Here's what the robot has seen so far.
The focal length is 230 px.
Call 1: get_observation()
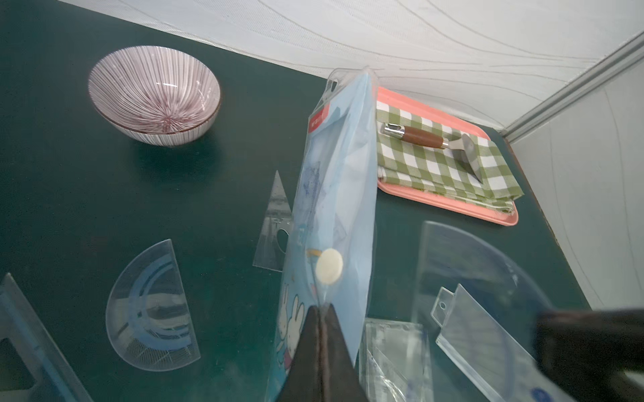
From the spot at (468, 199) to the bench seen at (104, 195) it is 50.1 centimeters.
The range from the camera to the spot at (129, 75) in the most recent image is 23.9 centimeters.
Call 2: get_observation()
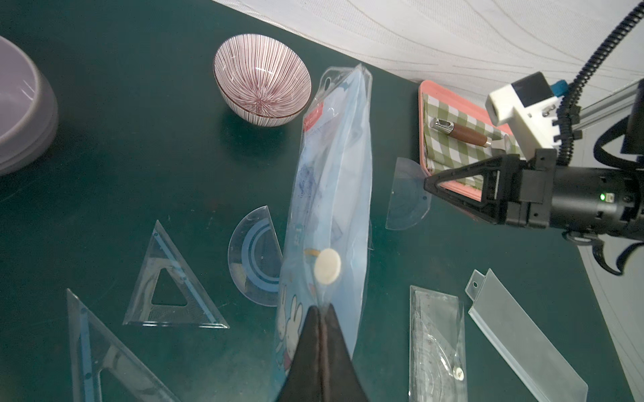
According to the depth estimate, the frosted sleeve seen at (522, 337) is 34.2 centimeters from the camera.
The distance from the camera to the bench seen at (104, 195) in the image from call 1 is 22.2 centimeters.
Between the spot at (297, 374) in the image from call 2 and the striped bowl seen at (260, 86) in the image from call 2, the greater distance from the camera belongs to the striped bowl seen at (260, 86) in the image from call 2.
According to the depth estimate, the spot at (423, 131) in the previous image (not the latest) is 39.3 centimeters from the camera.
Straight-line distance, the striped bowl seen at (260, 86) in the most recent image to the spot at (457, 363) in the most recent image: 42.4 centimeters.
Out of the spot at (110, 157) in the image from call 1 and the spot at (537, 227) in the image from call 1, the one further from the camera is the spot at (537, 227) in the image from call 1.
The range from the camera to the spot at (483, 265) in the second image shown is 36.3 centimeters.
